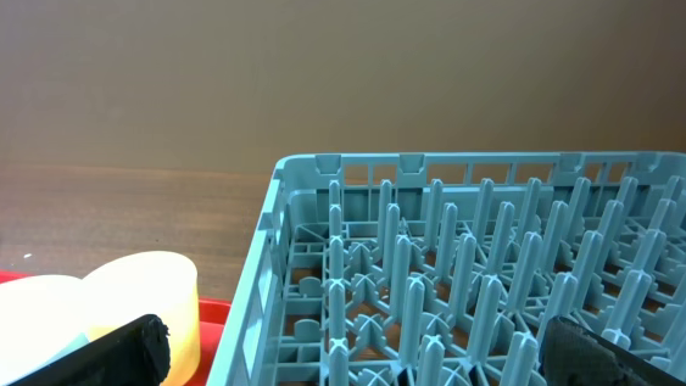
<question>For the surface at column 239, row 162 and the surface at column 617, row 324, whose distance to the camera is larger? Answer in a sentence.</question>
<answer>Of the two, the surface at column 239, row 162 and the surface at column 617, row 324, the farther is the surface at column 239, row 162.</answer>
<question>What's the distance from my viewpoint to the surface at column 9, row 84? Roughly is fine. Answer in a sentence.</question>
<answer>Looking through the camera, the surface at column 9, row 84 is about 0.64 m away.</answer>
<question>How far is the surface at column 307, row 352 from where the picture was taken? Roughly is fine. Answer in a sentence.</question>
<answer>The photo places the surface at column 307, row 352 at a depth of 0.31 m.</answer>
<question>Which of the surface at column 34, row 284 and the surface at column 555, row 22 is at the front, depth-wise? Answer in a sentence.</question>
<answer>Between the surface at column 34, row 284 and the surface at column 555, row 22, the one more in the foreground is the surface at column 34, row 284.</answer>
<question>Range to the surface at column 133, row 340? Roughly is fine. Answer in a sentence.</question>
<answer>Seen from the camera, the surface at column 133, row 340 lies at a depth of 0.08 m.</answer>
